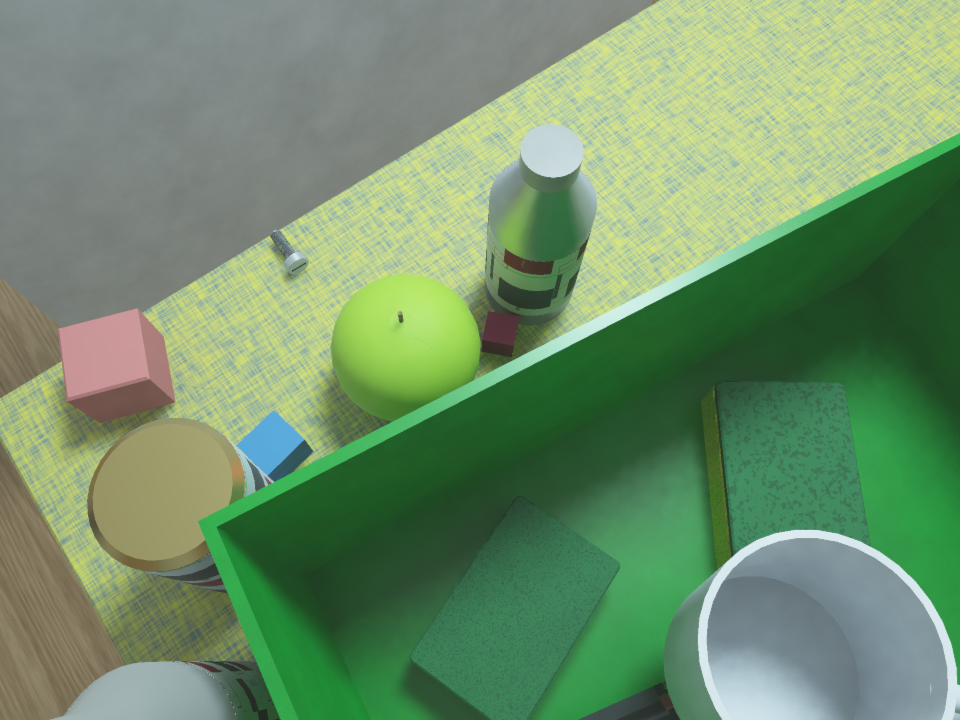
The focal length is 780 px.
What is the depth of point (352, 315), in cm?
41.7
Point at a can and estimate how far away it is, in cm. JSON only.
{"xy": [168, 497], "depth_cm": 32.9}
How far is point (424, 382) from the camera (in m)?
0.409
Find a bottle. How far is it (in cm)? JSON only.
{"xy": [538, 226], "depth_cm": 39.3}
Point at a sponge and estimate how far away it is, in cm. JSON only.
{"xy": [780, 462], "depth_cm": 42.8}
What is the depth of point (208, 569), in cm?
34.5
